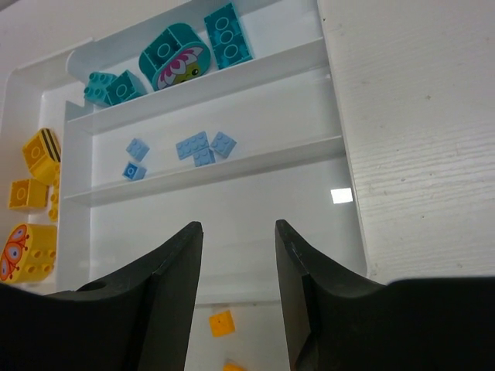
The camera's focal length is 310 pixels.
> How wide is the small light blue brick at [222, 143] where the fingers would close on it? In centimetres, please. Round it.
2
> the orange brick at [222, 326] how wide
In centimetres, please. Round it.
2
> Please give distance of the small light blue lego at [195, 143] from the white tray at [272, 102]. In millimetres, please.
79
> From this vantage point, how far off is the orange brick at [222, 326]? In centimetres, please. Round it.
24
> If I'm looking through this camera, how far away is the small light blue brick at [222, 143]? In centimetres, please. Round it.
26
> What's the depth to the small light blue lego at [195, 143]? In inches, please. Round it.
11
